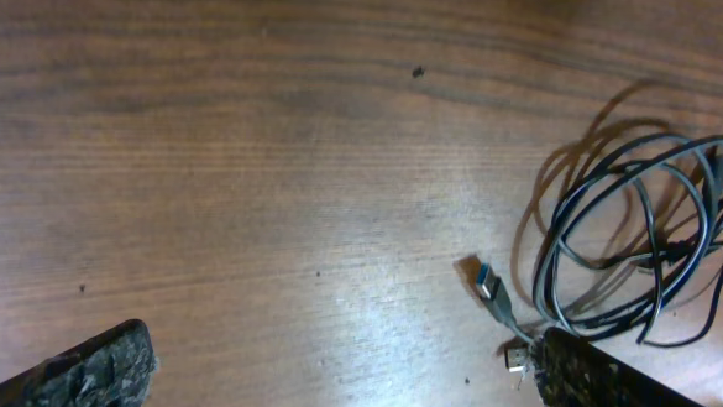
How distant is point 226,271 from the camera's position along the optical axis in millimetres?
150

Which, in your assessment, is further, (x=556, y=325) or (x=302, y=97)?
(x=556, y=325)

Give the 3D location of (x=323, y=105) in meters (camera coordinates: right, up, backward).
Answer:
(-0.013, 0.034, -0.140)

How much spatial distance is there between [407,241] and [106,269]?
0.380 ft

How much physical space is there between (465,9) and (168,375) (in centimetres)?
18.1

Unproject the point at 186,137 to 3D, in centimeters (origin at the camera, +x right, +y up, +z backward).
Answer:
(-5.6, 2.1, -12.6)

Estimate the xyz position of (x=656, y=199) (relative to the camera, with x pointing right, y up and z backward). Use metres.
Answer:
(0.176, 0.002, -0.241)

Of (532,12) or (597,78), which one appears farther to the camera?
(597,78)

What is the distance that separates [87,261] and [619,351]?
346mm

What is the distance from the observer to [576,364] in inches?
3.24

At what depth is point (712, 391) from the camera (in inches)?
16.44

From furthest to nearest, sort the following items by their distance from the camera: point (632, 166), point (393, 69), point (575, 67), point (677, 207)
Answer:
point (677, 207) → point (632, 166) → point (575, 67) → point (393, 69)

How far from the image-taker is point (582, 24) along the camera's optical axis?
169 mm

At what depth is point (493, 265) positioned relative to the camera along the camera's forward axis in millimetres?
208

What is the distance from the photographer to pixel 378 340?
0.20m

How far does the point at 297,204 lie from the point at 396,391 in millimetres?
129

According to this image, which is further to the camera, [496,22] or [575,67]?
[575,67]

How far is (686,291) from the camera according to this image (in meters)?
0.30

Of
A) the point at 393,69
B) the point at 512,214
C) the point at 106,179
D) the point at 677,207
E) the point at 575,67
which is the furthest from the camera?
the point at 677,207

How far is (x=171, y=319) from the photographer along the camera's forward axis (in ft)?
0.49

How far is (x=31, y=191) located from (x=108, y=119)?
31 millimetres

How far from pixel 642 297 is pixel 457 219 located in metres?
0.19

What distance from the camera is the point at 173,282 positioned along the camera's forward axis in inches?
5.66
